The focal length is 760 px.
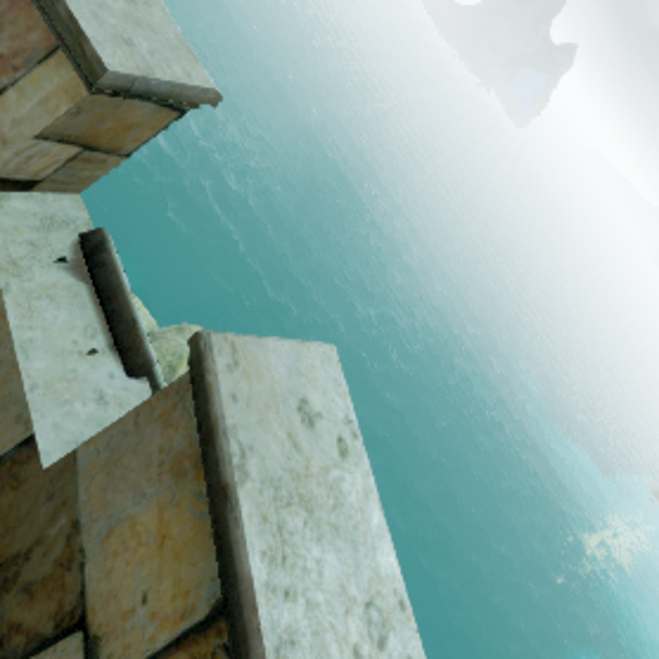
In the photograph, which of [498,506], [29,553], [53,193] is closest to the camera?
[29,553]

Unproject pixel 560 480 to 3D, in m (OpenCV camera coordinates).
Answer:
(24.50, 15.45, 79.74)

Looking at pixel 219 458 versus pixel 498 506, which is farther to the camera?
pixel 498 506

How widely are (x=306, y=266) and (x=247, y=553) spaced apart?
222 ft

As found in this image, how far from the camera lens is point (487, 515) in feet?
223

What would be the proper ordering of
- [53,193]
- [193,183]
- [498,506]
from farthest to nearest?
1. [498,506]
2. [193,183]
3. [53,193]

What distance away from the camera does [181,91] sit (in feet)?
11.7

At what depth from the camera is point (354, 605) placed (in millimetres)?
2579

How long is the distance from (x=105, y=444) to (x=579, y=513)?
269ft

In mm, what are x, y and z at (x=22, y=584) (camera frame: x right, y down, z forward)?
(-1014, 841, 3092)

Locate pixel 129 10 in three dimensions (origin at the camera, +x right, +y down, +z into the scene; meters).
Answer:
(-0.90, -1.47, 3.53)

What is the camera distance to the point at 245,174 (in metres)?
74.7

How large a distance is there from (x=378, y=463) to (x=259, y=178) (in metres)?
30.2

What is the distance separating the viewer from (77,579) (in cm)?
292

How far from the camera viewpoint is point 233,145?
76.5m

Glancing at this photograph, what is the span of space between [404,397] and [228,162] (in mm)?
27513

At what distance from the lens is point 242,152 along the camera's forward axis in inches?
3037

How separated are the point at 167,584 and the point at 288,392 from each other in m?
0.70

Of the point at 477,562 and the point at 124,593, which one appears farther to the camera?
the point at 477,562

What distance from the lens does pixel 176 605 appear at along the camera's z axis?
2.61m

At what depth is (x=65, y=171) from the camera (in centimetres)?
387

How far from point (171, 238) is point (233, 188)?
2069cm

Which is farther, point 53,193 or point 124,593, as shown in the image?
point 53,193
